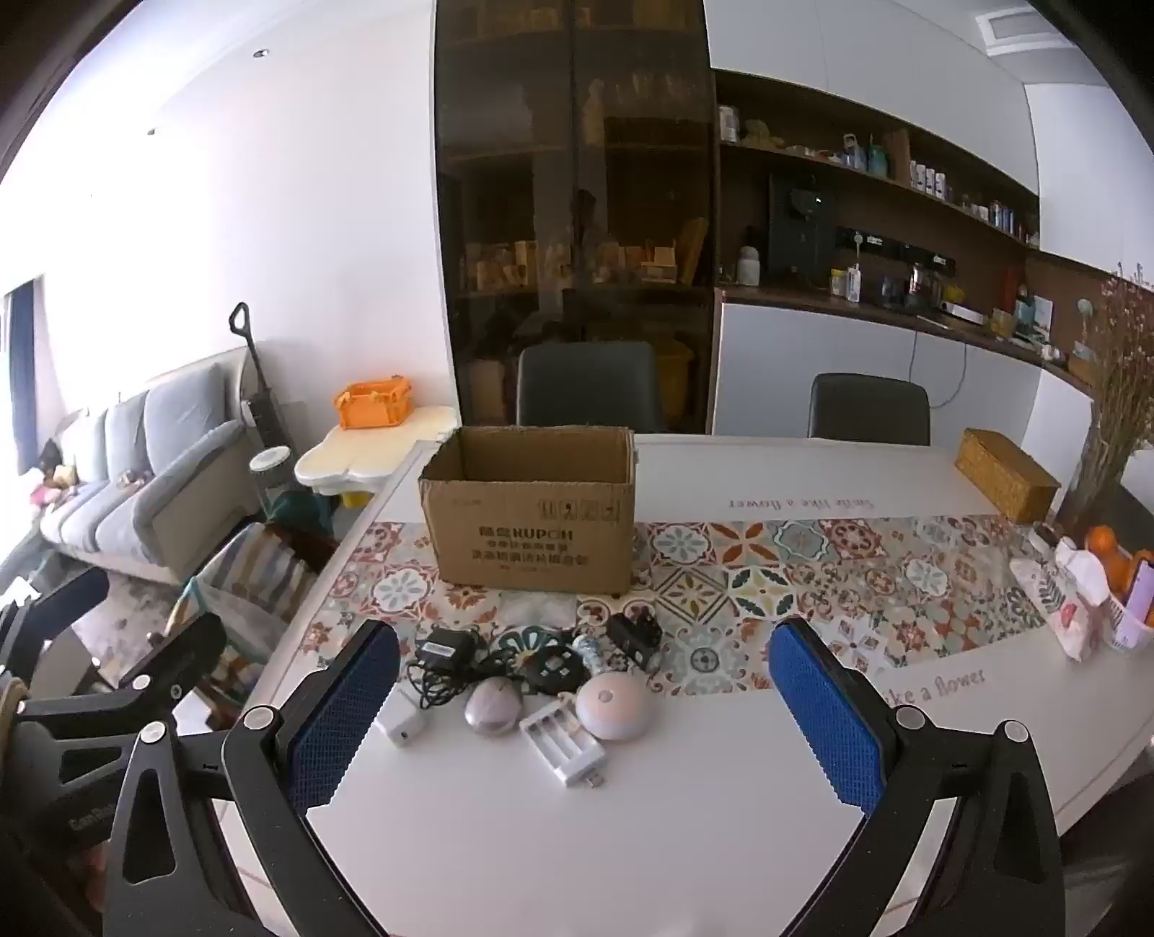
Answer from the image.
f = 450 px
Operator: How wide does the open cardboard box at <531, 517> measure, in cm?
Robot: About 23.1 cm across.
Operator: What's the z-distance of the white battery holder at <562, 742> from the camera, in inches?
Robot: Maybe 13.9 in.
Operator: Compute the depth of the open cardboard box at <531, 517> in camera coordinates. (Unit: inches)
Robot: 18.2 in.
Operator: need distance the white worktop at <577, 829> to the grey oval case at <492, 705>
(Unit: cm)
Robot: 13.6 cm or so.
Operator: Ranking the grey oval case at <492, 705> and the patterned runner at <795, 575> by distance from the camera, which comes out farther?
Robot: The patterned runner is deeper.
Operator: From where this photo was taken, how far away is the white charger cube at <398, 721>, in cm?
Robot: 34.1 cm or so.
